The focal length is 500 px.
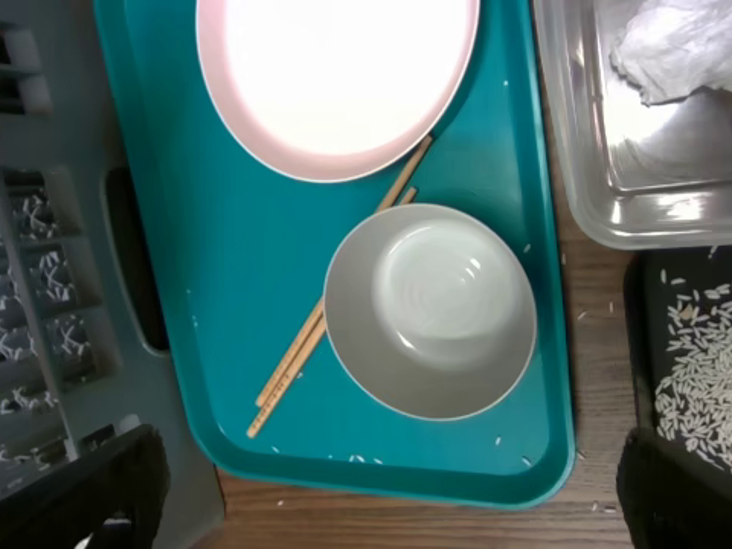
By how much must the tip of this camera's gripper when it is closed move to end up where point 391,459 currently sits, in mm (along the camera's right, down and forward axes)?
(14, 97, 256)

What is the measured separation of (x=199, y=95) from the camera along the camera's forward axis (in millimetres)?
362

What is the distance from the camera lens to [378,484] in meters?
0.346

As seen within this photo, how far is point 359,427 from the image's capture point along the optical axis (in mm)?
357

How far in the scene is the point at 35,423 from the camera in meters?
0.424

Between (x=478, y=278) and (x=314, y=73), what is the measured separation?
6.47 inches

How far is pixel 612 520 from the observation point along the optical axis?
0.945 feet

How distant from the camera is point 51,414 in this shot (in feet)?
1.150

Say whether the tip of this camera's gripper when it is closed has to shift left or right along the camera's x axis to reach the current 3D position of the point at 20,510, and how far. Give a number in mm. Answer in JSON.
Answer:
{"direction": "left", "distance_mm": 48}

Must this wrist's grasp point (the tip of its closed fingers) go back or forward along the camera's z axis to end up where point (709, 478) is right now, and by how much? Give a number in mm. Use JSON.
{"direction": "back", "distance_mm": 26}

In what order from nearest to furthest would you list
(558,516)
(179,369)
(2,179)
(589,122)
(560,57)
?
(560,57) → (589,122) → (558,516) → (2,179) → (179,369)

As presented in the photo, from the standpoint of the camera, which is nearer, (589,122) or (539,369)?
(589,122)

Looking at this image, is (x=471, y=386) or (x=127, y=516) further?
(x=471, y=386)

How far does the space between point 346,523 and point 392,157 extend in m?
0.282

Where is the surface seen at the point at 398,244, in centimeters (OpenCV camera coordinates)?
(2.0, -1.8, 30.1)

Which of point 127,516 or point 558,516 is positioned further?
point 558,516

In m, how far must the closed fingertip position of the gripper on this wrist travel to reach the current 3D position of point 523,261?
0.207

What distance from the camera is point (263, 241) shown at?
362 mm

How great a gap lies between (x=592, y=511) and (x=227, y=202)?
1.048ft

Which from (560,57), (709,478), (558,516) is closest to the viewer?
(709,478)

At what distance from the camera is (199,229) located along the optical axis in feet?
1.273

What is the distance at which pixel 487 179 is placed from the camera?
280 mm

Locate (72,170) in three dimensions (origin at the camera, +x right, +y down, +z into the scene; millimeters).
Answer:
(-211, -75, 364)

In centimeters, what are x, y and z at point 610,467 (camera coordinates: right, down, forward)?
(14.3, 11.3, 28.1)

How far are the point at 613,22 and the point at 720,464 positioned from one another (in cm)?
23.5

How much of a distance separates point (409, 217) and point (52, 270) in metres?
0.252

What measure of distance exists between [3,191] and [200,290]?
0.464 feet
